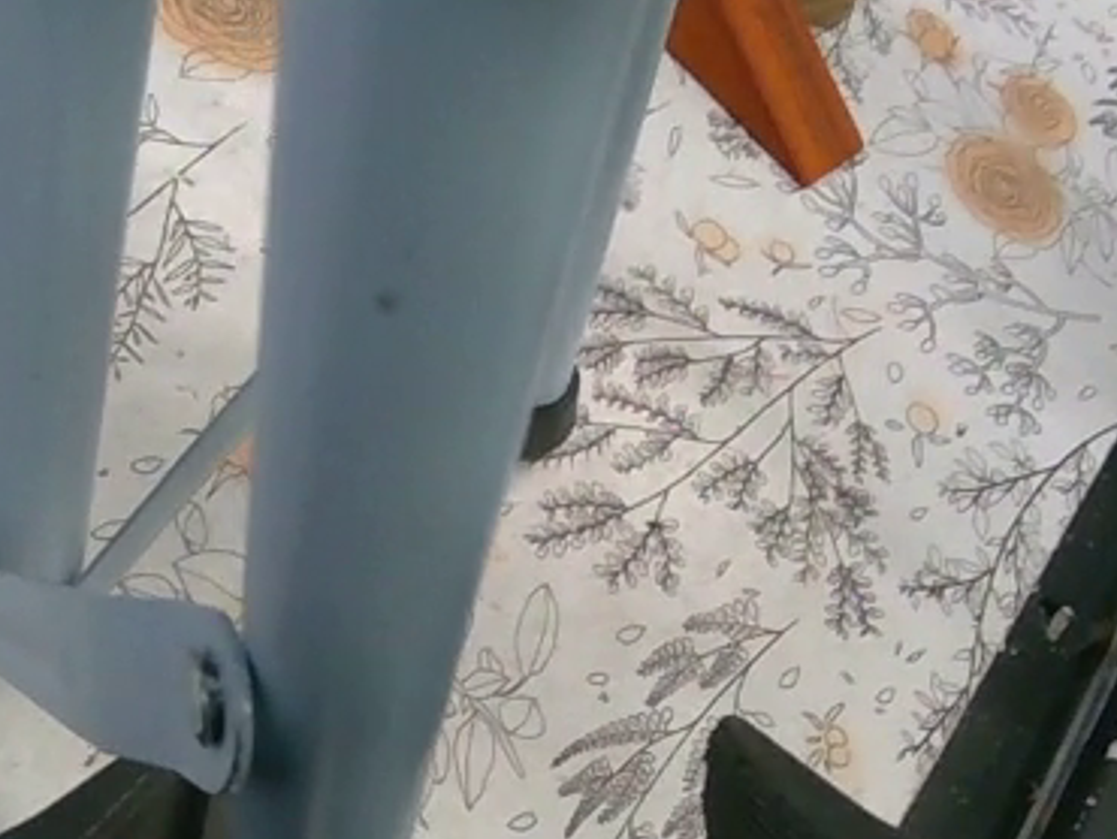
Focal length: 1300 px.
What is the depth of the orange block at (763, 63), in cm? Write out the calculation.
Physical size ≈ 3.1 cm
Opposite edges: (711, 89), (814, 39)
Size in the image = sqrt((814 - 711)^2 + (89 - 39)^2) = 114 px
Depth = focal length * physical size / size in the image = 1300 * 3.1 / 114 = 35.4 cm
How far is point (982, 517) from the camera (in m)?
0.31
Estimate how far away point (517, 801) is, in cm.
24.4
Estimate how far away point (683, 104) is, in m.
0.34
